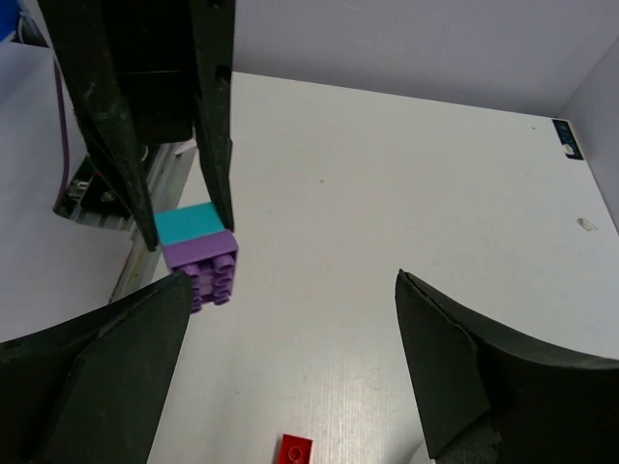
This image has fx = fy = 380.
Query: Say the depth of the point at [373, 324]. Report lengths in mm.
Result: Roughly 486 millimetres
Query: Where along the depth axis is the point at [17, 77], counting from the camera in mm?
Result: Roughly 658 millimetres
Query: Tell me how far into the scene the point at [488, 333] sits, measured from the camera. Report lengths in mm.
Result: Roughly 87 millimetres
